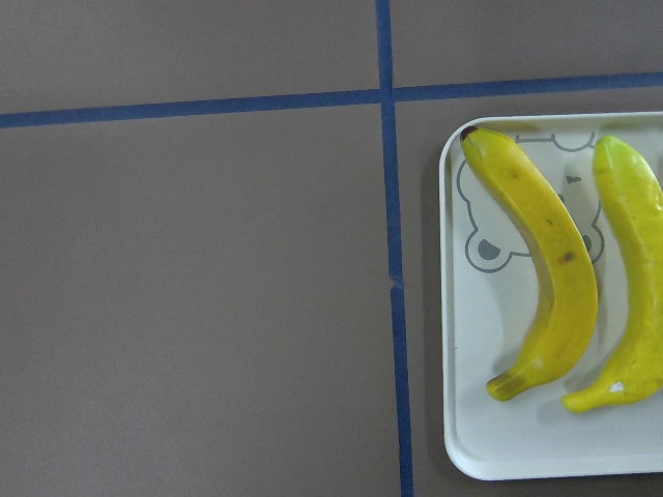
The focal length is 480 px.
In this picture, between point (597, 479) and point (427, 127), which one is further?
point (597, 479)

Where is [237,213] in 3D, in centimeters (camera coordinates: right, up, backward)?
(-6.9, 2.8, -35.4)

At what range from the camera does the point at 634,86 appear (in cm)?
34.7

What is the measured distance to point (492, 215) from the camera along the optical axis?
0.353 metres

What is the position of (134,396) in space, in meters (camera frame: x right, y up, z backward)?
(-0.151, -0.110, -0.367)

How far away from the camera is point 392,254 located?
35.7 centimetres

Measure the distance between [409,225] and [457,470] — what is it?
0.634 feet

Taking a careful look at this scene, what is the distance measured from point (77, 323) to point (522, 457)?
13.92 inches

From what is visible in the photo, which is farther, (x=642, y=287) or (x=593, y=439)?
(x=593, y=439)

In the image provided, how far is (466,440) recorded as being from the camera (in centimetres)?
36.7

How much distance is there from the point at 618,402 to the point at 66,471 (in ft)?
1.372

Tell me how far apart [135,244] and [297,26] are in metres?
0.197

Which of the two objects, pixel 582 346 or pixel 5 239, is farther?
pixel 5 239

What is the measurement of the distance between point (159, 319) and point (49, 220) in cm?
10.8

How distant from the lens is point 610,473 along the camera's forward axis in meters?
0.367

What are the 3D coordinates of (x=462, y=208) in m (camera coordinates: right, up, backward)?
(0.095, 0.031, -0.352)

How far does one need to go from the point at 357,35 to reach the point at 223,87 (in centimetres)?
10.3

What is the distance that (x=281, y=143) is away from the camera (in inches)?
13.76

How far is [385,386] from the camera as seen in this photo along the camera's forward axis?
366mm

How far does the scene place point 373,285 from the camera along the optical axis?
0.359 m

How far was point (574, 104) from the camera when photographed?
1.142 ft
